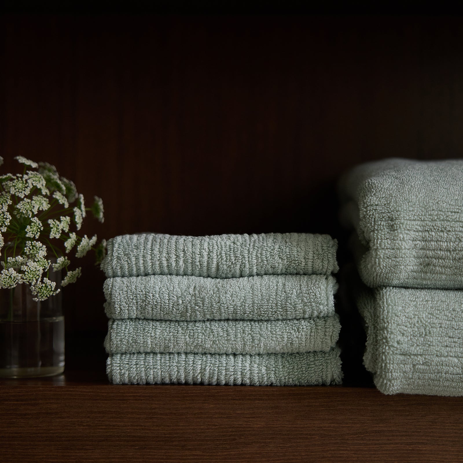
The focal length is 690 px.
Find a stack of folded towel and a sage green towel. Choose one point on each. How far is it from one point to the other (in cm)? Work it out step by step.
Stack of folded towel: pixel (222, 309), depth ≈ 48.8 cm
Sage green towel: pixel (220, 255), depth ≈ 49.5 cm
Difference across the image ≈ 3.8 cm
Depth difference = 49.5 - 48.8 = 0.7 cm
Distance = √(difference across the image² + depth difference²) = √(3.8² + 0.7²) = 3.9 cm
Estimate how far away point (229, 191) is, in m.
0.655
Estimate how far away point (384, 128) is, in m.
0.656
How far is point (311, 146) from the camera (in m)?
0.655
